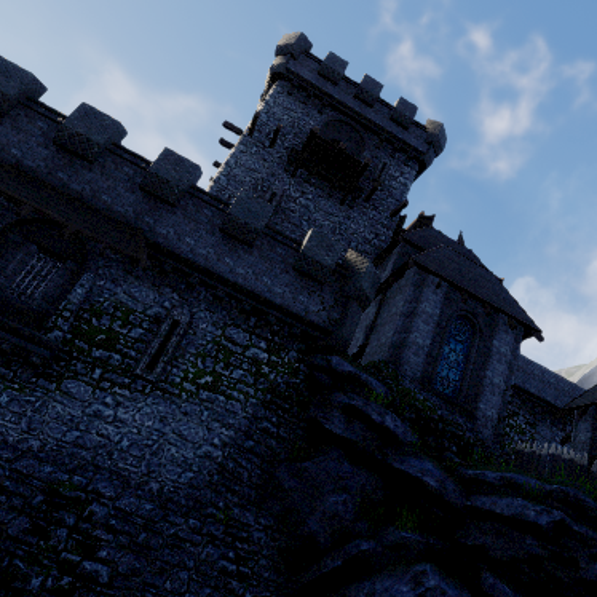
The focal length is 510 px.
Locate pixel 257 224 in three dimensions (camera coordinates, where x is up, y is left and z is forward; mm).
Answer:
(2756, 1357, 19358)

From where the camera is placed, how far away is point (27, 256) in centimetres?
1825

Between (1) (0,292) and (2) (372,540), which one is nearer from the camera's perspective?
(2) (372,540)

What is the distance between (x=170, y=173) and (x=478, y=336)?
13.9 m

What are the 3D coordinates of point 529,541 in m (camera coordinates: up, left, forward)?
(-6.98, -6.63, 13.80)

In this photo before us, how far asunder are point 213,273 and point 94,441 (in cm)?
640

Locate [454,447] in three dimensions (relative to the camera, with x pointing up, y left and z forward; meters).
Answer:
(-5.66, -5.96, 18.70)

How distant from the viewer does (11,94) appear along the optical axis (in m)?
18.5

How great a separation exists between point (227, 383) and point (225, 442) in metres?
1.94

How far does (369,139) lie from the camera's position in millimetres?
30835

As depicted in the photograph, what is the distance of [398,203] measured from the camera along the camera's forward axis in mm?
29823

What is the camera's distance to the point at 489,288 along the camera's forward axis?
75.2 ft

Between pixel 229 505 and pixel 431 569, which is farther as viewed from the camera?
pixel 229 505

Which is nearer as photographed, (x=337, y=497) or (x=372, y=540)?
(x=372, y=540)

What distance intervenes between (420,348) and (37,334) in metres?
13.1

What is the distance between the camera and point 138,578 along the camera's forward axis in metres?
15.1

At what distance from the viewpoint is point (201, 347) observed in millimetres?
18242

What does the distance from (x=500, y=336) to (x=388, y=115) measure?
1670 centimetres

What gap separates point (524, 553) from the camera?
45.3 feet

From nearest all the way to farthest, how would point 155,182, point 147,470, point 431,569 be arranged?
point 431,569, point 147,470, point 155,182

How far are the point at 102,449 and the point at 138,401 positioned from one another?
5.39 ft

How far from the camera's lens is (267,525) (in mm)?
16338

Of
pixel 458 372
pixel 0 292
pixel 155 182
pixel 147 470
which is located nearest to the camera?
pixel 147 470
